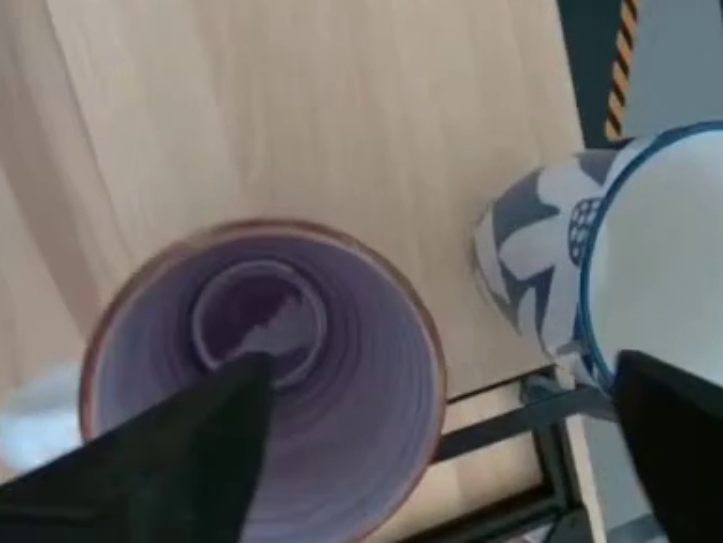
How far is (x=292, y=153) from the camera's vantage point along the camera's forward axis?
240 millimetres

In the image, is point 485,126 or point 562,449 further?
point 562,449

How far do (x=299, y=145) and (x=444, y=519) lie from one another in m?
0.301

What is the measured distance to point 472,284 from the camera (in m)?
0.260

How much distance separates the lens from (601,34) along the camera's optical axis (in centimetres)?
131.0

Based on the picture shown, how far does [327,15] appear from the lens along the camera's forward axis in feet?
0.777

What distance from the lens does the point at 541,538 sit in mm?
427

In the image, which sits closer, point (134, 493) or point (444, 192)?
point (134, 493)

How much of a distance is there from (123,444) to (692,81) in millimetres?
1591

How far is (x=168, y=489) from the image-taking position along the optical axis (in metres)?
0.069

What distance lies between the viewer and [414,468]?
15.3 cm

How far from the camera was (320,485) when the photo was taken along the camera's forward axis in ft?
0.541

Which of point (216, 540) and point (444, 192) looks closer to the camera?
point (216, 540)

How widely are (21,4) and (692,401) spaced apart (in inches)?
15.42

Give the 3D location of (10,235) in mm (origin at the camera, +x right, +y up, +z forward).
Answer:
(-201, 20, 358)

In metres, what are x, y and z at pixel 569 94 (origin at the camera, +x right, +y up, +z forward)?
(0.091, 0.077, 0.260)

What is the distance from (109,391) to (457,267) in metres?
0.160
